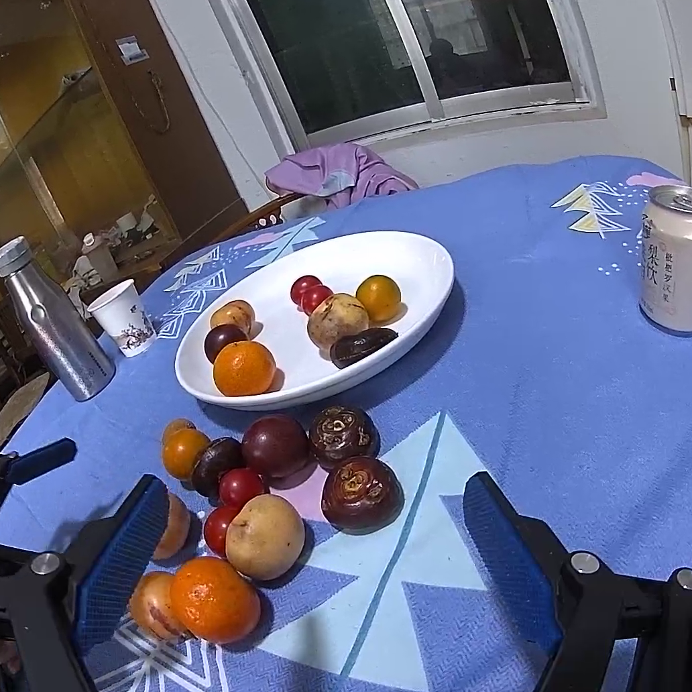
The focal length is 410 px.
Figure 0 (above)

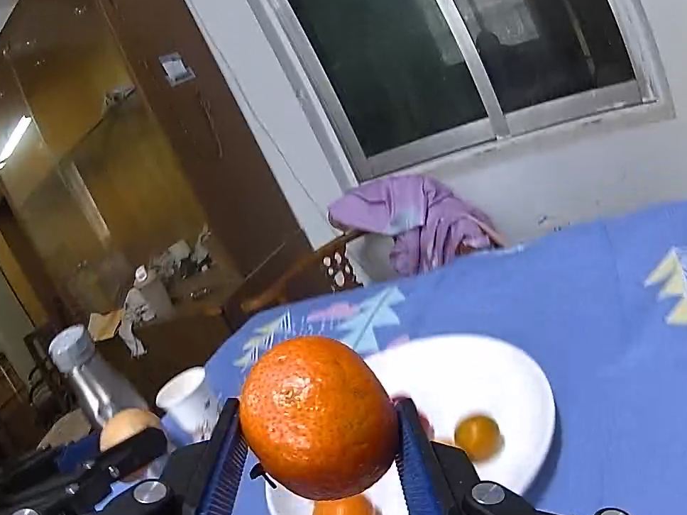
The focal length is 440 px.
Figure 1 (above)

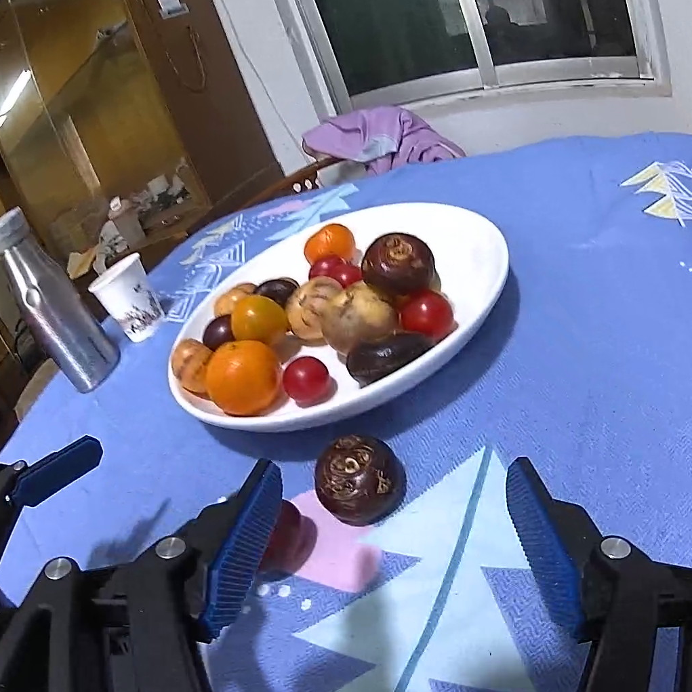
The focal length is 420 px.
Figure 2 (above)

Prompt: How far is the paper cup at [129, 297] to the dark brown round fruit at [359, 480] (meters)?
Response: 0.367

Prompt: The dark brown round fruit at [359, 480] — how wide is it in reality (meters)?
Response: 0.041

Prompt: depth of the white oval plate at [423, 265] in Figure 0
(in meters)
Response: 0.356

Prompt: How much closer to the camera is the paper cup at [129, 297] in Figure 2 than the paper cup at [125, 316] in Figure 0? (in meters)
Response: 0.088

